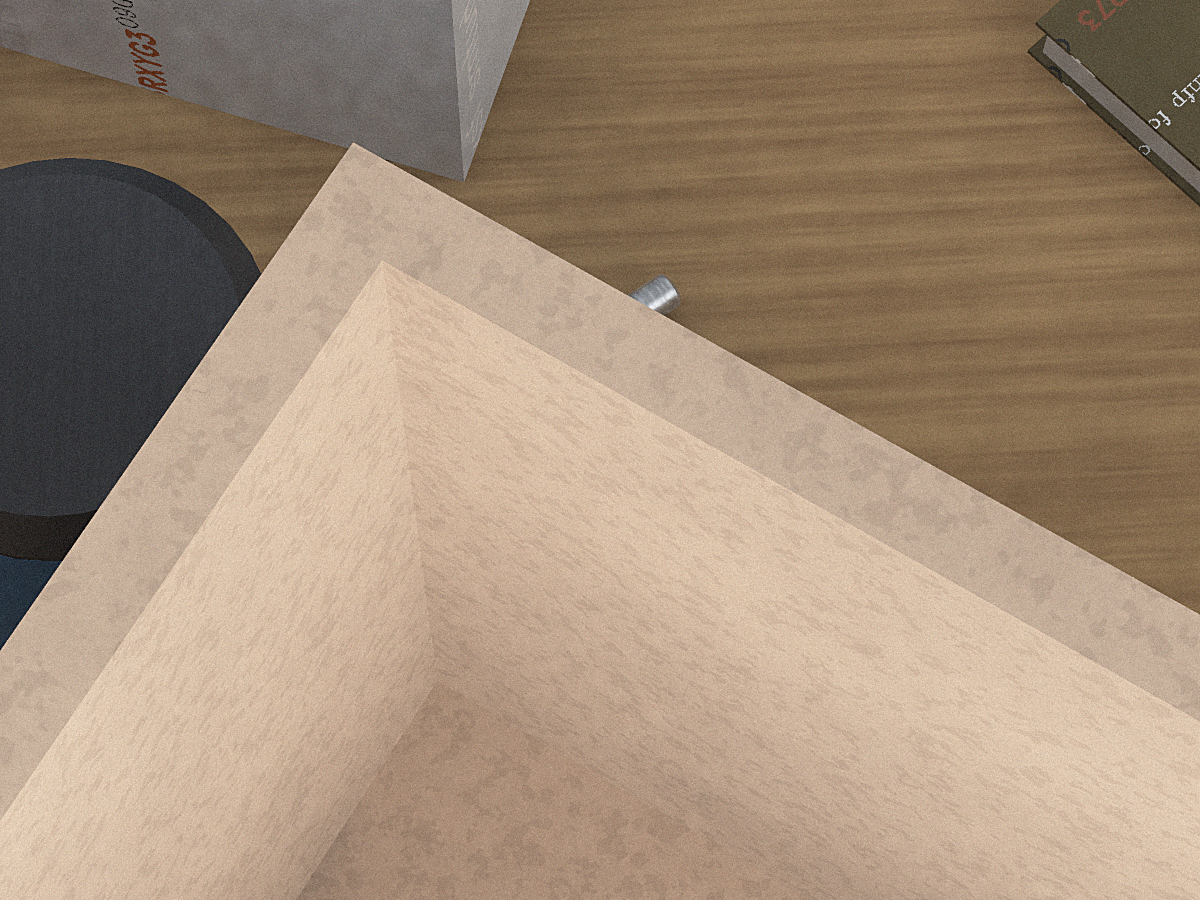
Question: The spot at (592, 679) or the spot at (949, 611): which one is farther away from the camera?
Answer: Measured from the camera, the farther of the spot at (592, 679) and the spot at (949, 611) is the spot at (592, 679).

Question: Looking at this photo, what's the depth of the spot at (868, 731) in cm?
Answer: The spot at (868, 731) has a depth from the camera of 42 centimeters.

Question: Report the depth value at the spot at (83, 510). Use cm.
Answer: The distance between the lens and the spot at (83, 510) is 40 centimeters.

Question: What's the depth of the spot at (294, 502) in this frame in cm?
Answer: The spot at (294, 502) appears at a camera distance of 39 centimeters.

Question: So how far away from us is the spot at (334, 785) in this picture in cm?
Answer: In camera coordinates, the spot at (334, 785) has a depth of 49 centimeters.

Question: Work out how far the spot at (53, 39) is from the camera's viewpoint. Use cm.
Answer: In this image, the depth of the spot at (53, 39) is roughly 56 centimeters.

